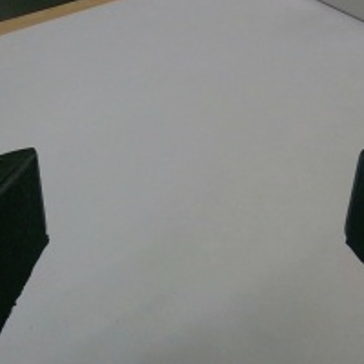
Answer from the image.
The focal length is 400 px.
Question: distance from point (226, 37) to point (251, 270)? (Unit: inches) Answer in JSON.
Answer: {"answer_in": 10.8}

Question: Judging by depth only, is point (0, 228) nearer to the viewer than point (310, 235)? Answer in JSON.
Answer: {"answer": true}

Question: Which is nearer to us in this shot, point (282, 57) or point (346, 257)? Answer in JSON.
Answer: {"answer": "point (346, 257)"}

